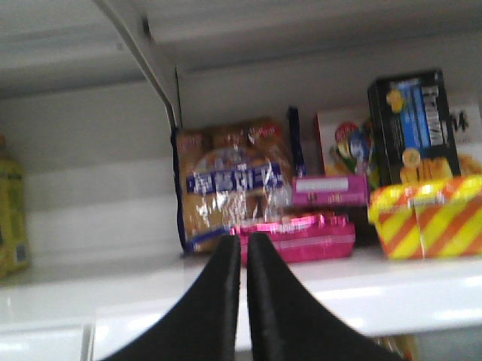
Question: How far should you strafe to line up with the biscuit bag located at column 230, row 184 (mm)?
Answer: Left by 11 mm.

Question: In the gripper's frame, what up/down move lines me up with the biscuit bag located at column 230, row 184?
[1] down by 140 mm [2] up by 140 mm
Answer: [1] down by 140 mm

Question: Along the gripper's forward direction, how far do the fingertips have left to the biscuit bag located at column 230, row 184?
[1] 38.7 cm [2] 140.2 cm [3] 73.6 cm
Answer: [1] 38.7 cm

